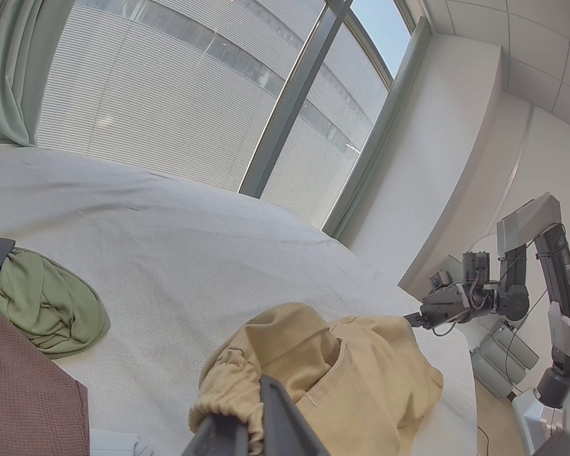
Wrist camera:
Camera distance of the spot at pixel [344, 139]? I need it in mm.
I'd say 1931 mm.
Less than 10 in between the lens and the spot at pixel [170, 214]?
No
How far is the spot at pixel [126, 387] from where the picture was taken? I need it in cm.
13.1 cm or so.
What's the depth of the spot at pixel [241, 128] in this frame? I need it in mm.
The spot at pixel [241, 128] sits about 1378 mm away.
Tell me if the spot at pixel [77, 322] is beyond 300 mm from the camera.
No
